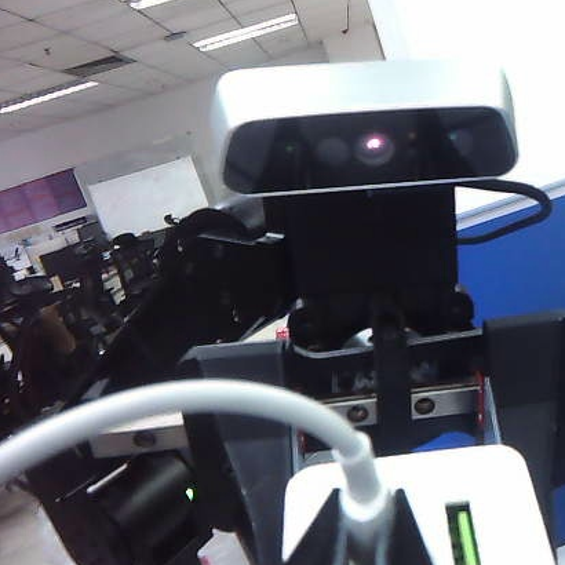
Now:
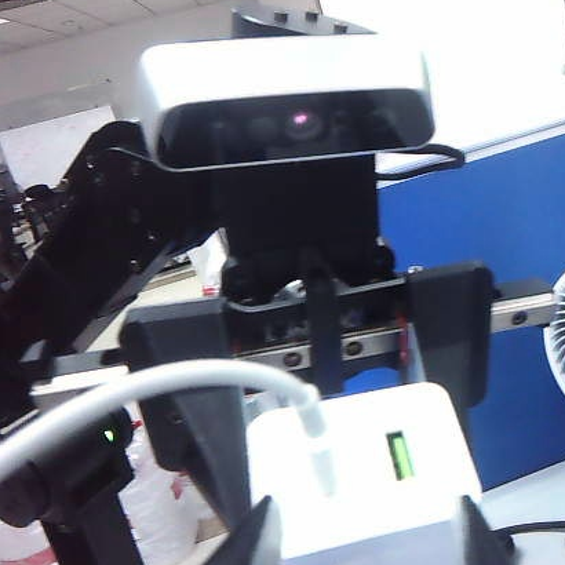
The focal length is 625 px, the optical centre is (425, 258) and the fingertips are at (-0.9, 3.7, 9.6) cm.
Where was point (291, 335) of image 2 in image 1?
[358, 387]
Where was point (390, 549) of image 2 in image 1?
out of view
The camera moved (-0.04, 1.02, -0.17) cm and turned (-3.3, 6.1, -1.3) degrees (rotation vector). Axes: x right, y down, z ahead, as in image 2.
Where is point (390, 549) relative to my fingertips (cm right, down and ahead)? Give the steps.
Same point in image 1: out of view, so can't triangulate
Estimated depth ≈ 11.3 cm
Right of the camera = (x − centre x) × depth / focal length = (390 − 425) × 11.3 / 625 = -0.6 cm
Down from the camera = (y − centre y) × depth / focal length = (549 − 258) × 11.3 / 625 = 5.3 cm
From the fingertips = (right, down, depth) − fingertips = (-0.6, 5.3, 11.3) − (-0.9, 3.7, 9.6) = (0.3, 1.6, 1.7) cm
Between the fingers? no
